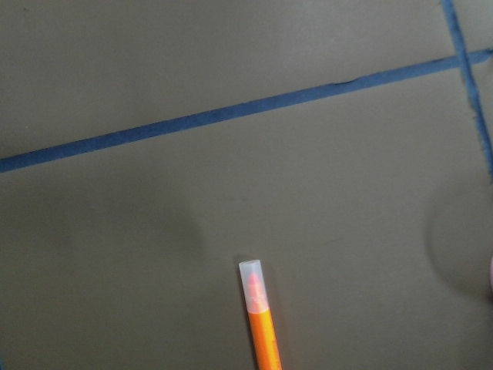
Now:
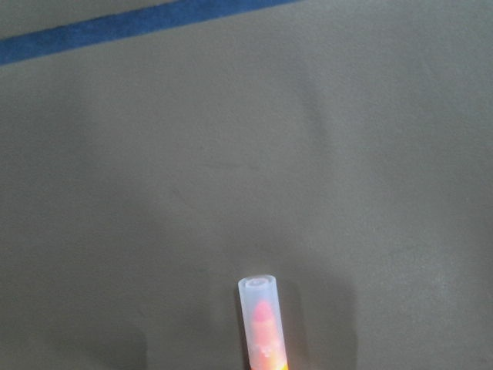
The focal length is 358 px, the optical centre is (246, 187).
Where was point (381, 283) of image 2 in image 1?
[318, 261]
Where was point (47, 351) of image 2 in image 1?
[127, 312]
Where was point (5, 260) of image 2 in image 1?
[103, 259]
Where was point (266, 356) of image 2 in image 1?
[257, 303]
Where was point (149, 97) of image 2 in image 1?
[186, 163]
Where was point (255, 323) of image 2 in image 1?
[249, 285]
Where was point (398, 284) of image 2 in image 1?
[328, 261]
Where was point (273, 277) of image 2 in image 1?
[258, 260]
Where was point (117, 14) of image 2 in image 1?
[168, 120]
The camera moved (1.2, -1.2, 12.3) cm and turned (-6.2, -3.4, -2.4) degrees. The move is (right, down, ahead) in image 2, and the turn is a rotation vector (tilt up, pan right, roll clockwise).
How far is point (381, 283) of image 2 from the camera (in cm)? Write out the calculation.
In image 1: (318, 261)
Lens distortion: small
Without the rotation = (318, 261) rotated by (6.2, 3.4, 2.4) degrees = (337, 225)
Parallax in y = 225 - 283 = -58 px
Pixels from centre = 225 - 187 = 38 px
Depth = (focal length × move down - pixels from centre × move ahead) / parallax = (358 × (-1.2) - 38 × 12.3) / (-58) = (-429.6 - 467.4) / (-58) = -897 / (-58) = 15.5 cm
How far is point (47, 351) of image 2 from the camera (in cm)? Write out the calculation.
In image 1: (127, 312)
Lens distortion: small
Without the rotation = (127, 312) rotated by (6.2, 3.4, 2.4) degrees = (149, 264)
Parallax in x = 149 - 47 = 102 px
Pixels from centre = 149 - 246 = -97 px
Depth = (focal length × move right - pixels from centre × move ahead) / parallax = (358 × 1.2 - (-97) × 12.3) / 102 = (429.6 - (-1193.1)) / 102 = 1622.7 / 102 = 15.9 cm
